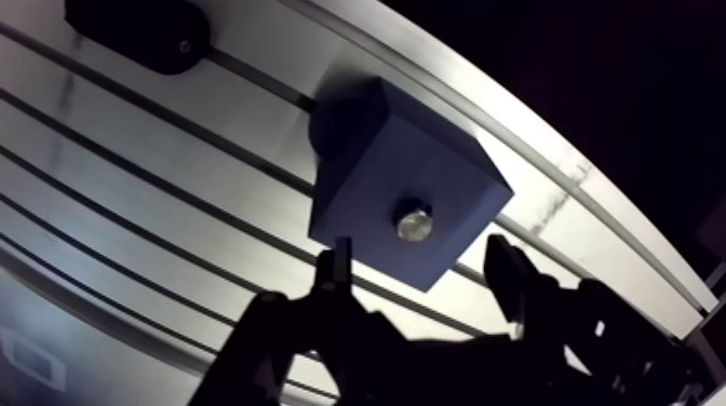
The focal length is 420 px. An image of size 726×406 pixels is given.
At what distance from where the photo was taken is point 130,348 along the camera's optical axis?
34.5 centimetres

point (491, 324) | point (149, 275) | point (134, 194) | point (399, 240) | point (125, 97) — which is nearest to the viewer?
point (399, 240)

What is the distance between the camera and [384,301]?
321 mm

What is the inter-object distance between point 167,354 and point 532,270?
345mm

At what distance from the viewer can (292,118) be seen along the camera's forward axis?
24.5 centimetres

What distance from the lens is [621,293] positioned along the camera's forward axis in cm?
32.4

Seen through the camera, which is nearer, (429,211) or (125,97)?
(429,211)

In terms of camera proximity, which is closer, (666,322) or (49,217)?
(49,217)

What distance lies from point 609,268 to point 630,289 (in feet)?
0.166

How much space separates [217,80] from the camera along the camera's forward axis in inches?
9.11

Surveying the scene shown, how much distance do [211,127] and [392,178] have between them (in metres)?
0.127

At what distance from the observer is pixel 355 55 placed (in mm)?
225

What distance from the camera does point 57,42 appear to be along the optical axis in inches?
8.31

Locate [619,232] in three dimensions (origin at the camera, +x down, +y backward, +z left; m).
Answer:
(0.021, -0.294, -0.229)

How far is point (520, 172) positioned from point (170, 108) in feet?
0.760

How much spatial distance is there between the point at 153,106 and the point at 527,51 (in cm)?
23.7

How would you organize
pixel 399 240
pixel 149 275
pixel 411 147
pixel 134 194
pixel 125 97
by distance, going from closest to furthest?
1. pixel 411 147
2. pixel 399 240
3. pixel 125 97
4. pixel 134 194
5. pixel 149 275

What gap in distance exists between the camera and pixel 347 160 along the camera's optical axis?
0.203 metres

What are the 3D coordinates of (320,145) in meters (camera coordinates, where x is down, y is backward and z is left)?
(-0.035, -0.234, 0.015)

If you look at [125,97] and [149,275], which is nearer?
[125,97]

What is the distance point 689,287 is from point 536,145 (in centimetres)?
28.4

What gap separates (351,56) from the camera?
0.739 feet

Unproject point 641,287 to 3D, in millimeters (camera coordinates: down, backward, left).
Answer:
(78, -321, -283)
